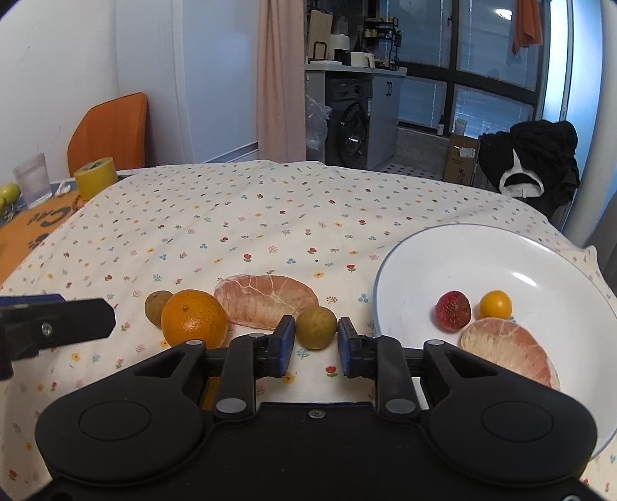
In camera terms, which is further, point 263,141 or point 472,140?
point 472,140

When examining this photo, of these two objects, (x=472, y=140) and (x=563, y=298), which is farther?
(x=472, y=140)

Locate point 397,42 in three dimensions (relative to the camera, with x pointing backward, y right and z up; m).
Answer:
(-1.967, 0.711, 1.879)

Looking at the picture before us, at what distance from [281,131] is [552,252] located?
110.2cm

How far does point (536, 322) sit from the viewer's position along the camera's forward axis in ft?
0.56

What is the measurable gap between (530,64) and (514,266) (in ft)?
8.45

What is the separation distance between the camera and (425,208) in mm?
328

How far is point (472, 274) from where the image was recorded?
0.21 m

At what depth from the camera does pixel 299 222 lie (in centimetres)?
28.2

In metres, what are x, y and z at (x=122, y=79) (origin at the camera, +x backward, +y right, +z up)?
(-0.821, -0.811, 0.728)

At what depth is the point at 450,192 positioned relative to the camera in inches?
14.54

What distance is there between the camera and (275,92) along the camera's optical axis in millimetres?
1008

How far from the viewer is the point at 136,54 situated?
2.354 ft

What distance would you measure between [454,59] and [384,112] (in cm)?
88.2

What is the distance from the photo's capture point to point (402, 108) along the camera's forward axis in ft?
7.80

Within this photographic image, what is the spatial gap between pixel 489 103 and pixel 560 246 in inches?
94.78

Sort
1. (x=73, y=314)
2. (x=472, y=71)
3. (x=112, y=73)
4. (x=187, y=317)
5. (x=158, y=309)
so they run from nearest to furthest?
1. (x=73, y=314)
2. (x=187, y=317)
3. (x=158, y=309)
4. (x=112, y=73)
5. (x=472, y=71)

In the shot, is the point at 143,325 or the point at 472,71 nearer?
the point at 143,325

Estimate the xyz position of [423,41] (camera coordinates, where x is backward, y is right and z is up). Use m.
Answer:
(-1.928, 0.952, 1.915)

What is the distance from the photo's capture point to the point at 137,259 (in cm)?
23.7

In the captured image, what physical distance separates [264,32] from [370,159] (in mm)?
1402

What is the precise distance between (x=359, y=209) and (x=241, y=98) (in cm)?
87.3

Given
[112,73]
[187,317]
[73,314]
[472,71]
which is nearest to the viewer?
[73,314]
